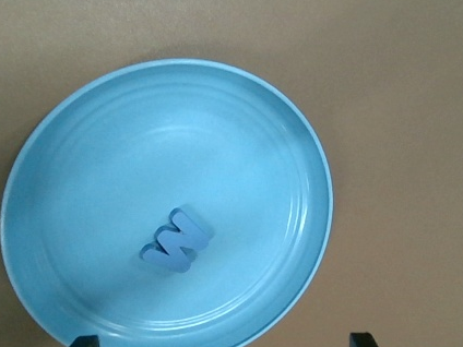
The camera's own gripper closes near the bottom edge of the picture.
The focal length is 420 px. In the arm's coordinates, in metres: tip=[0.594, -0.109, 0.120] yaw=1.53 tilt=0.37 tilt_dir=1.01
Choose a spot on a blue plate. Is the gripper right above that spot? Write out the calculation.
Blue plate: pixel (166, 219)
Spot straight below the gripper: (178, 232)
Error right in the image ≈ -0.006 m
Error up in the image ≈ 0.006 m
Image right, in the arm's axes = (cos(yaw), sin(yaw)) = (cos(1.53), sin(1.53)) = (0.041, 0.999)
Image up, in the arm's axes = (-sin(yaw), cos(yaw)) = (-0.999, 0.041)
Move = error right × image right + error up × image up = -0.006 × (0.041, 0.999) + 0.006 × (-0.999, 0.041) = (-0.006, -0.006) m
New position = tip + move = (0.594, -0.109) + (-0.006, -0.006) = (0.588, -0.115) m
Length of the move = √((-0.006)² + (-0.006)²) = 0.008 m
Lined up (within 0.02 m)? 0.008 < 0.02, so yes
